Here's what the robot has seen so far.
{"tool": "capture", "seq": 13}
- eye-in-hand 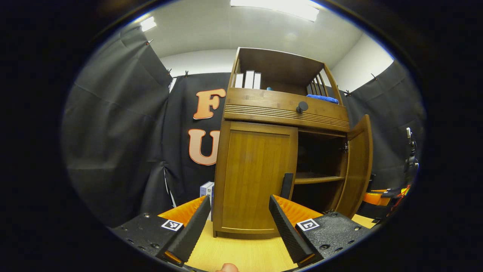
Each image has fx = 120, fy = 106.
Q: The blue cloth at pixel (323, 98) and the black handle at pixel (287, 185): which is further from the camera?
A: blue cloth
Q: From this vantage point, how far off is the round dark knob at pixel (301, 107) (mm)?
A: 384
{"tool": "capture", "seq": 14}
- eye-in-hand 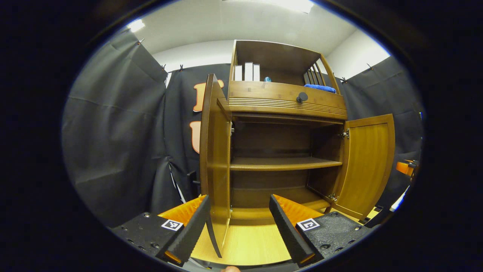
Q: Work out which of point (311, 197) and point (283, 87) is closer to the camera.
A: point (283, 87)
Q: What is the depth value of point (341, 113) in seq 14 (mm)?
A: 416
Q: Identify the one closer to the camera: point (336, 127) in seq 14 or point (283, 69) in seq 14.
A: point (336, 127) in seq 14
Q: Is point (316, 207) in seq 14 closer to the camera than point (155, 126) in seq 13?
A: yes
